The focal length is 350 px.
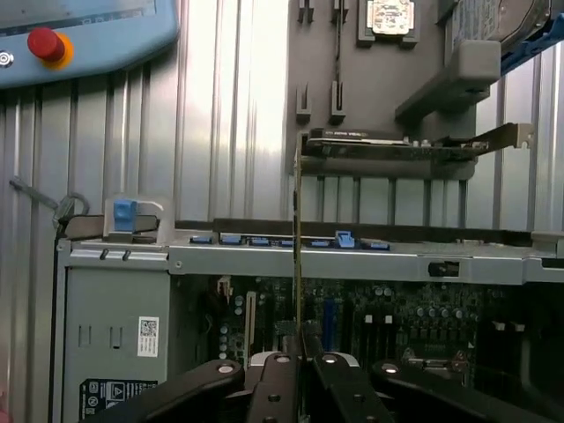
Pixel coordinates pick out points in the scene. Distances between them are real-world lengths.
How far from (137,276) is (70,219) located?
0.187 ft

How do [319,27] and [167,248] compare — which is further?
[319,27]

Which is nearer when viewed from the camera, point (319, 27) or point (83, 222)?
point (83, 222)

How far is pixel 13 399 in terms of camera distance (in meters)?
0.380

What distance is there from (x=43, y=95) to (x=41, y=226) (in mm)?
146

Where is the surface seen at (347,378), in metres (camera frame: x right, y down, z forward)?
(0.018, 0.044, 0.093)

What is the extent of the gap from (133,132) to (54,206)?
119 mm

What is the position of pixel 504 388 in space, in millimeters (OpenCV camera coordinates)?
(238, 184, 365)

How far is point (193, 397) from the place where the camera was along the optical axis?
85 mm

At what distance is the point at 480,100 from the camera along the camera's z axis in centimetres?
35.2

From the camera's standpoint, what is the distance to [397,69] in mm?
376

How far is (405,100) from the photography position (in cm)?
37.5

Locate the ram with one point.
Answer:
(296, 247)

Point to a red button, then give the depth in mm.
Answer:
[44,44], 322 mm

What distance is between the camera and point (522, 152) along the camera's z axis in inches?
15.18

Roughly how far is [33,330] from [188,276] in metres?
0.252

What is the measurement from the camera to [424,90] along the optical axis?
300mm

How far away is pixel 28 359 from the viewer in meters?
0.381
